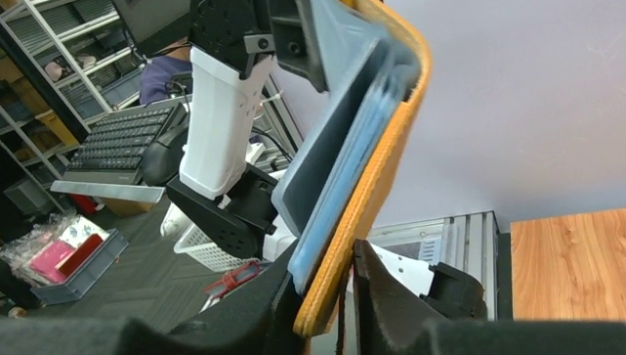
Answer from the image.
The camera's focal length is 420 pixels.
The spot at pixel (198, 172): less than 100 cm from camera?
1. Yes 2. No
1.
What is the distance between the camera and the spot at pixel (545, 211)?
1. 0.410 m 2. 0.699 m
2.
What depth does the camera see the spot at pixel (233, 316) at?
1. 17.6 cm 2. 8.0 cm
2.
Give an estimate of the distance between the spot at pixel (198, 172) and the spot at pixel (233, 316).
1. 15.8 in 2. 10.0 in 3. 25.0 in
1.
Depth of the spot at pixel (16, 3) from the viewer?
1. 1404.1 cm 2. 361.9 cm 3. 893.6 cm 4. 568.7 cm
2.
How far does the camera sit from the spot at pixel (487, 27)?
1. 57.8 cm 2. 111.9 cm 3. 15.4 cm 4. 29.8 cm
1.
